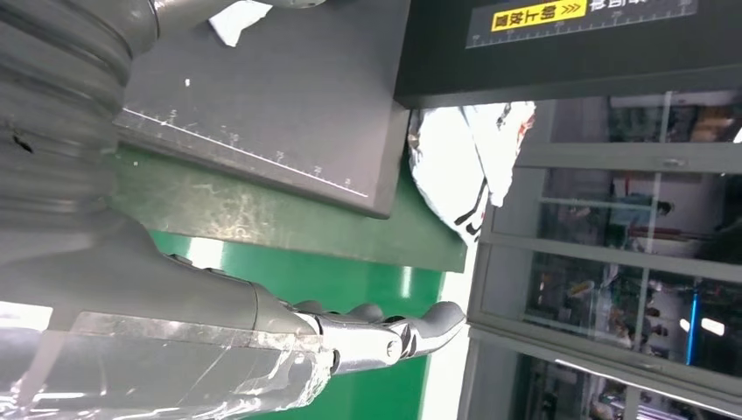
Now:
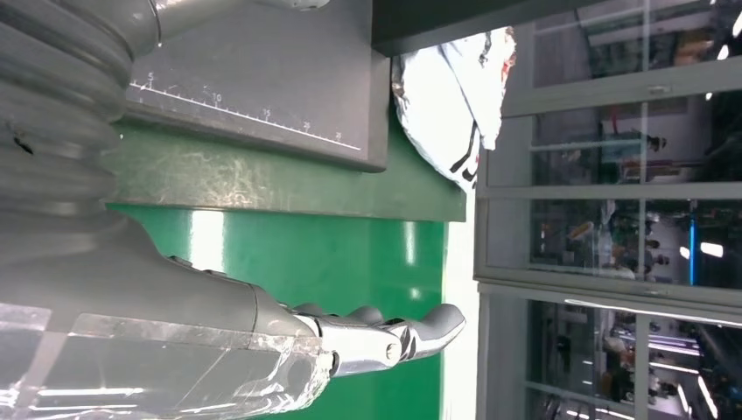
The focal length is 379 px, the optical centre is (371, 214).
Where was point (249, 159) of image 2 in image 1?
[256, 195]
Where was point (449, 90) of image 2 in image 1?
[463, 146]
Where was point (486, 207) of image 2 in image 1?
[487, 251]
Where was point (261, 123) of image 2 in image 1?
[273, 165]
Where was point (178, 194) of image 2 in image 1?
[181, 223]
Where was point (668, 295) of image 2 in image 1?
[662, 371]
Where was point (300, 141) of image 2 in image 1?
[309, 184]
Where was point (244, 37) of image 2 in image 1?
[270, 82]
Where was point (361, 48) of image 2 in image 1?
[383, 99]
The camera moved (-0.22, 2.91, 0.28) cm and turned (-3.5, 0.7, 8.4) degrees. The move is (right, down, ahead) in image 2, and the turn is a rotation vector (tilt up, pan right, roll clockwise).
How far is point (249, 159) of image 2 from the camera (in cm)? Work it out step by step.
Same point in image 1: (256, 195)
Lens distortion: small
Corrected for the turn = (256, 195) rotated by (3.5, -0.7, -8.4) degrees = (247, 189)
Parallax in y = 189 - 159 = 30 px
Pixels from centre = 189 - 214 = -25 px
Depth = (focal length * move down - pixels from centre * move ahead) / parallax = (379 * 2.91 - (-25) * 0.28) / 30 = (1102.89 - (-7)) / 30 = 1109.89 / 30 = 37.0 cm
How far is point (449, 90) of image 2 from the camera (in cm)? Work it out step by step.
Same point in image 1: (463, 146)
Lens distortion: small
Corrected for the turn = (463, 146) rotated by (3.5, -0.7, -8.4) degrees = (447, 110)
Parallax in y = 110 - 90 = 20 px
Pixels from centre = 110 - 214 = -104 px
Depth = (focal length * move down - pixels from centre * move ahead) / parallax = (379 * 2.91 - (-104) * 0.28) / 20 = (1102.89 - (-29.12)) / 20 = 1132.01 / 20 = 56.6 cm
